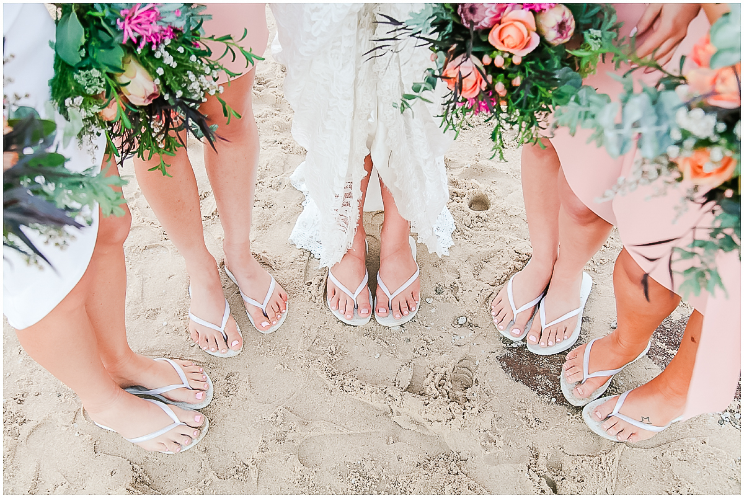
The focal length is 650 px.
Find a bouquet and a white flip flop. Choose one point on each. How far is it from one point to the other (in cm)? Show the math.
Bouquet: pixel (681, 140), depth ≈ 77.7 cm
White flip flop: pixel (167, 428), depth ≈ 129.2 cm
Offset across the image ≈ 91.2 cm
Depth offset = 129.2 − 77.7 = 51.5 cm
Distance = √(offset across the image² + depth offset²) = √(91.2² + 51.5²) = 104.7 cm
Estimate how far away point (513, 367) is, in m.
1.408
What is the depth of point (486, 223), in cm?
164.2
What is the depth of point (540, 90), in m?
0.919
